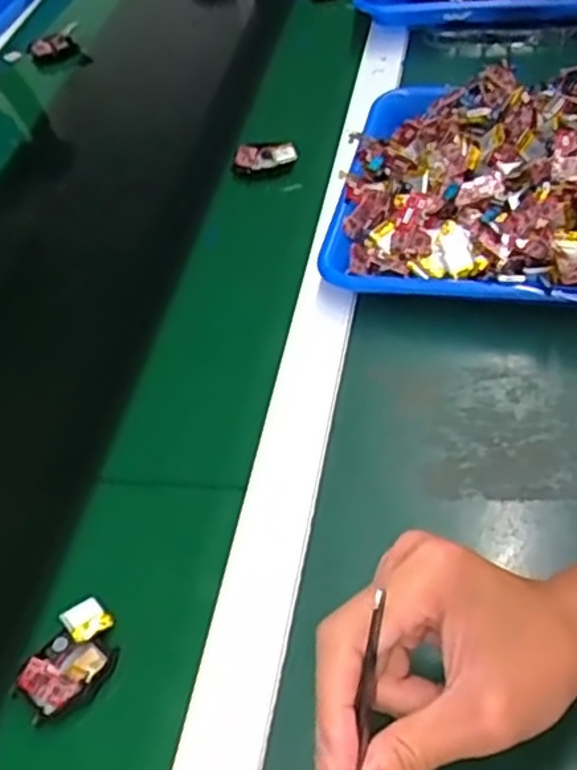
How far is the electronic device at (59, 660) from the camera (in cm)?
40.6
